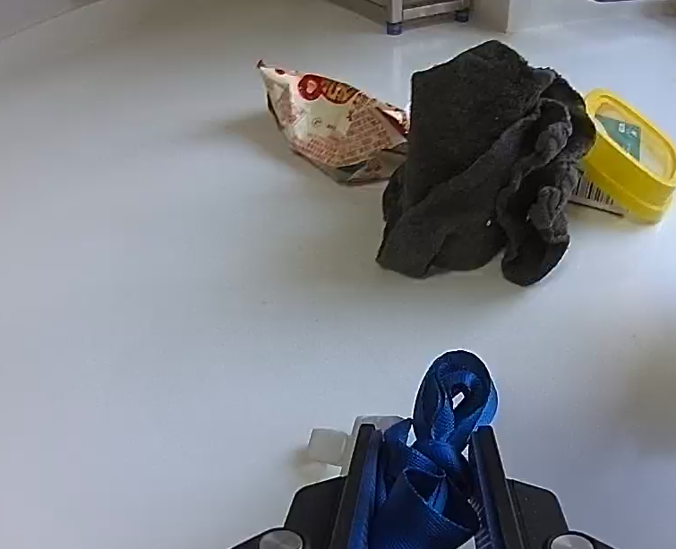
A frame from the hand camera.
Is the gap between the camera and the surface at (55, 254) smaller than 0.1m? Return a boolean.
false
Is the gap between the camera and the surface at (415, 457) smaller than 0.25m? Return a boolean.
true
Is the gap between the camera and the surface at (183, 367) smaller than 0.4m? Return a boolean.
true
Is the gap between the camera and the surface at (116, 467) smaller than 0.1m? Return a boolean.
false
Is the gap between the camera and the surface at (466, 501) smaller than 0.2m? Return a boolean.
true
